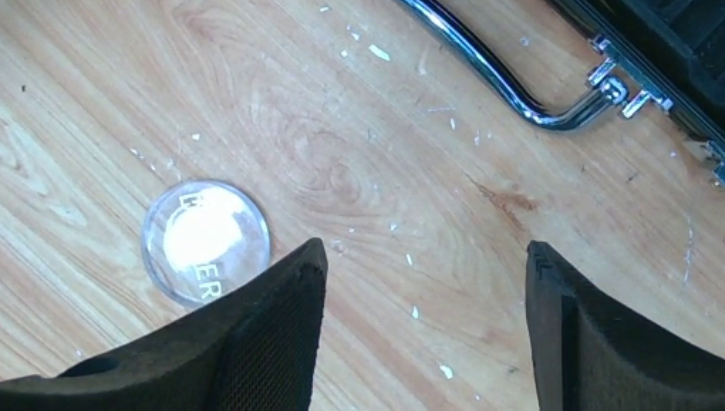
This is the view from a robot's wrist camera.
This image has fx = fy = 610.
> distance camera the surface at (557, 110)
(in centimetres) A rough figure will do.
Estimated at 22 centimetres.
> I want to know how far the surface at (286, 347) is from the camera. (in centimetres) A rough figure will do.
Its depth is about 12 centimetres.
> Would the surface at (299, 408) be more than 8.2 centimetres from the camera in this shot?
Yes.
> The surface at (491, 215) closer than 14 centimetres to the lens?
No.
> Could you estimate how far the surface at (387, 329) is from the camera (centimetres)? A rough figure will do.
Approximately 24 centimetres.
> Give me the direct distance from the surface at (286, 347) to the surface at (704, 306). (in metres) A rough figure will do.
Around 0.17 metres.
